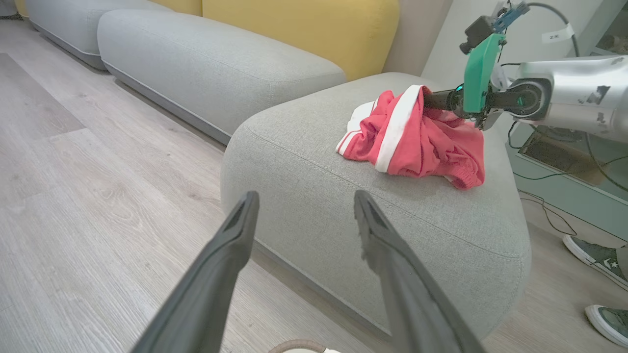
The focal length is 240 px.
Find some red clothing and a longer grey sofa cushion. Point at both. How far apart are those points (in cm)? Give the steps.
Red clothing: at (415, 141), depth ≈ 32.5 cm
Longer grey sofa cushion: at (463, 227), depth ≈ 33.2 cm
Gap in the image plane ≈ 13.9 cm
Depth gap = 33.2 - 32.5 = 0.7 cm
Total distance = √(gap in the image plane² + depth gap²) = √(13.9² + 0.7²) = 13.9 cm
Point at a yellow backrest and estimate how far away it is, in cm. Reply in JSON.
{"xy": [343, 30], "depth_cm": 107.0}
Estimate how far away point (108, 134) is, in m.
0.880
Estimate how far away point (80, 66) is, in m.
1.315
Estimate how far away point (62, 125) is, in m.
0.861
